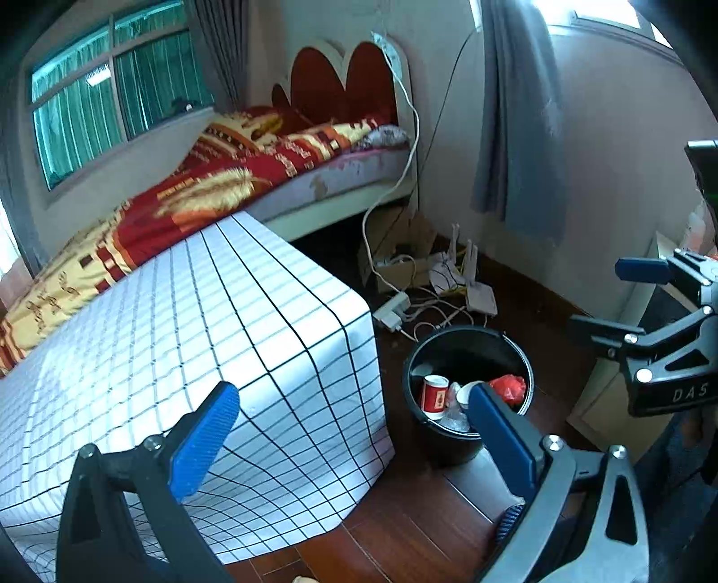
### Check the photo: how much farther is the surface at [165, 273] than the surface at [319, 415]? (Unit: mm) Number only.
132

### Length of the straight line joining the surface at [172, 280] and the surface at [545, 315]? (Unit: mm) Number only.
1093

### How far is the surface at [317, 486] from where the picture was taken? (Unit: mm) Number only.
445

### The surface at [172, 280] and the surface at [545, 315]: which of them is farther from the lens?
surface at [545, 315]

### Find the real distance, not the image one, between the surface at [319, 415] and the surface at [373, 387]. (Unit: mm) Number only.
87

